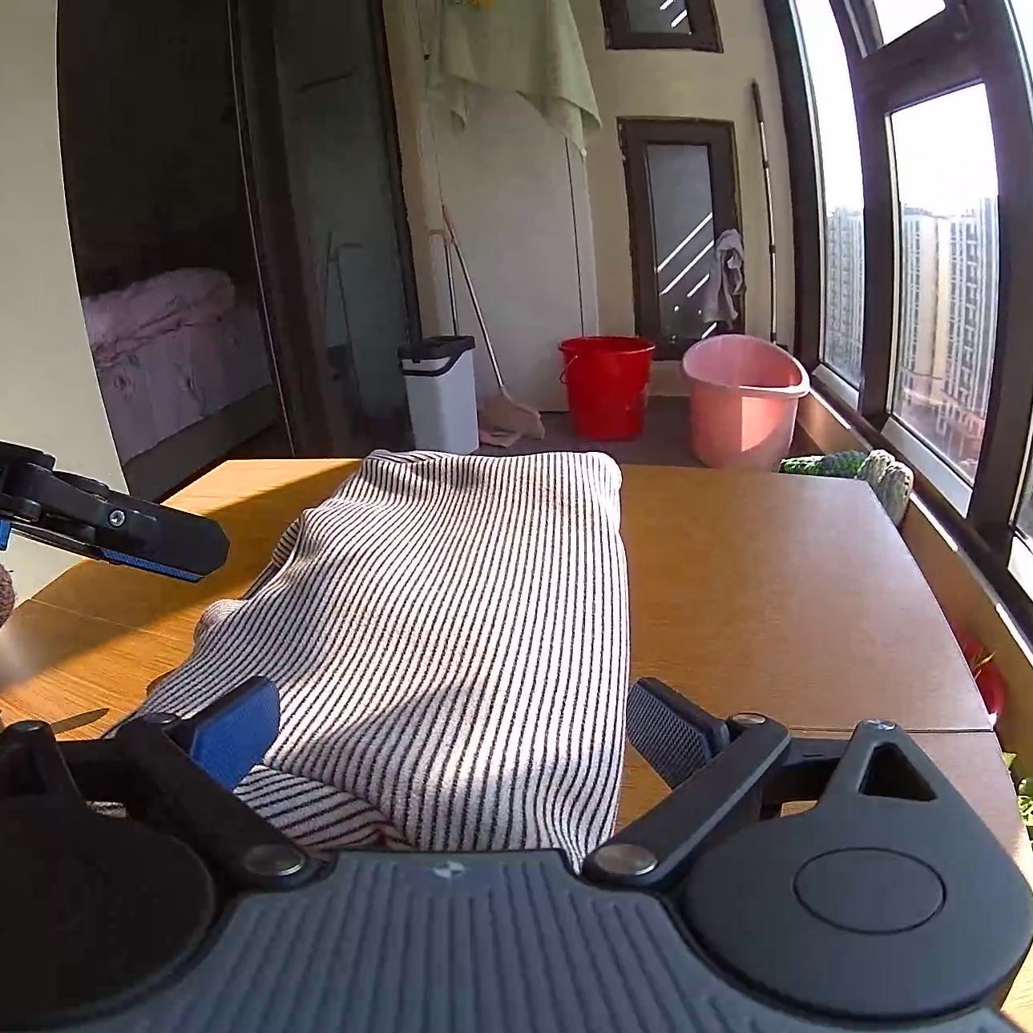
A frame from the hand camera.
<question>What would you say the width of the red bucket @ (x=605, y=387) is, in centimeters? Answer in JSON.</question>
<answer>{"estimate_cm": 27.8}</answer>
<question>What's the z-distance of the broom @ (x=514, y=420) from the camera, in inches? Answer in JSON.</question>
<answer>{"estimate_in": 83.5}</answer>
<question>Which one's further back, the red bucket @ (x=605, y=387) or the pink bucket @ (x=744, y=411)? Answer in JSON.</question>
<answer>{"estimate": "red bucket"}</answer>
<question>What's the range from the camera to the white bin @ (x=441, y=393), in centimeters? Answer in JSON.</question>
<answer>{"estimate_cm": 185.5}</answer>
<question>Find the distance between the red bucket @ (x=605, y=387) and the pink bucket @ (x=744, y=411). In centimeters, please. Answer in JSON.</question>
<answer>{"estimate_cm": 51.0}</answer>
